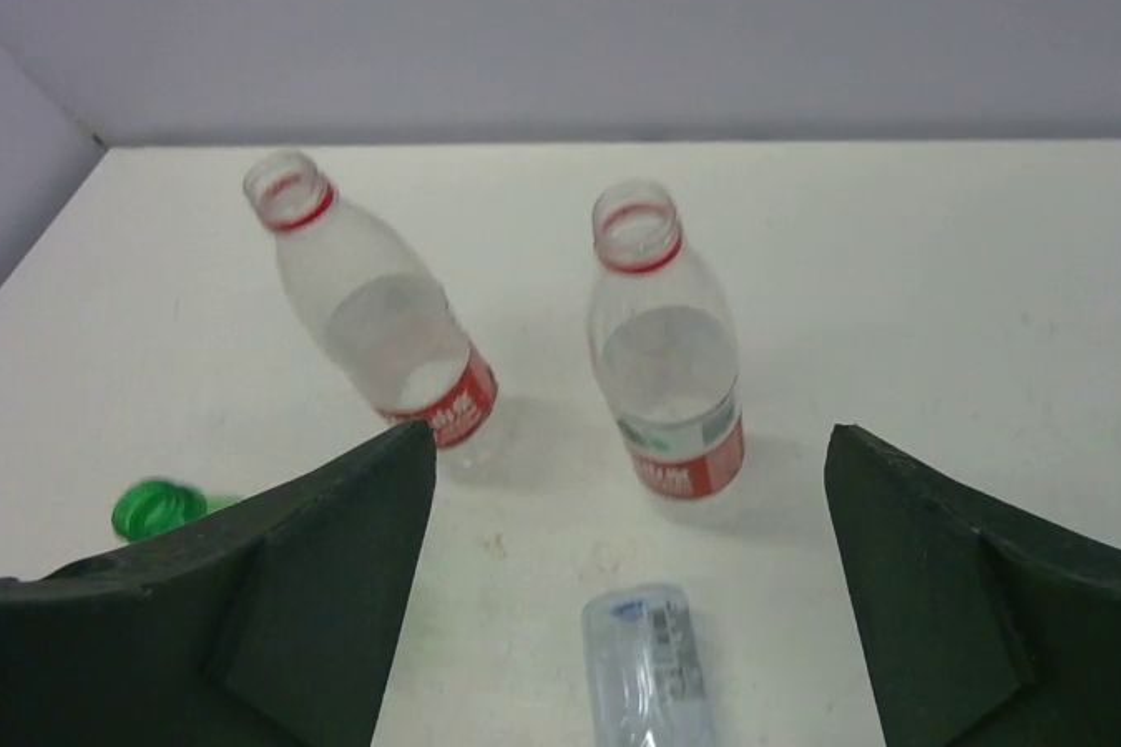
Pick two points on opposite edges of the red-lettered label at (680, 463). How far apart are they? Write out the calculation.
Physical size ≈ 5.7 cm
Edge pixels: (638, 474), (743, 449)
Apparent size = sqrt((743 - 638)^2 + (474 - 449)^2) = 108 px
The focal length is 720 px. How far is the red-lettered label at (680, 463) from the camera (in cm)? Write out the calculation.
Distance = focal length * physical size / apparent size = 720 * 5.7 / 108 = 38.0 cm
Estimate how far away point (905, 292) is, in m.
0.48
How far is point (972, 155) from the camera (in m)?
0.54
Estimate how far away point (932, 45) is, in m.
0.50
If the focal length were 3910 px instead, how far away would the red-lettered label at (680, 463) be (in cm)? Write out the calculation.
Distance = focal length * physical size / apparent size = 3910 * 5.7 / 108 = 206.4 cm
